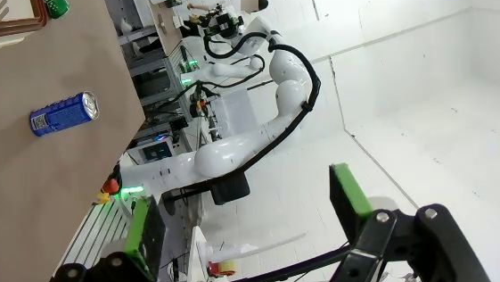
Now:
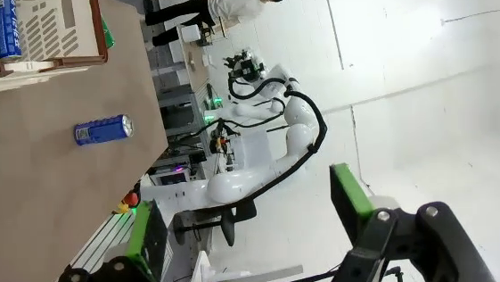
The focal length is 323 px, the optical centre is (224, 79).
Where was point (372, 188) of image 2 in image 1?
[358, 139]
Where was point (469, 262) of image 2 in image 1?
on the gripper
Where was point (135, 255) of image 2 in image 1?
on the gripper
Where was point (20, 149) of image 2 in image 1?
out of view
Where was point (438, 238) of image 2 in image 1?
on the gripper
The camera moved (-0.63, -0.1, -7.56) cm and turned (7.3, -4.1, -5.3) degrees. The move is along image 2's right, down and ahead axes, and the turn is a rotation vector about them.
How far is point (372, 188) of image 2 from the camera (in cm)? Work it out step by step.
Match in image 1: (358, 139)
Lens distortion: too large to triangulate
Depth by eye ≈ 346.8 cm
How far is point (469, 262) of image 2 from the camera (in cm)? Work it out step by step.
Match in image 1: it moves with the camera, so can't triangulate
Depth by eye ≈ 6.8 cm
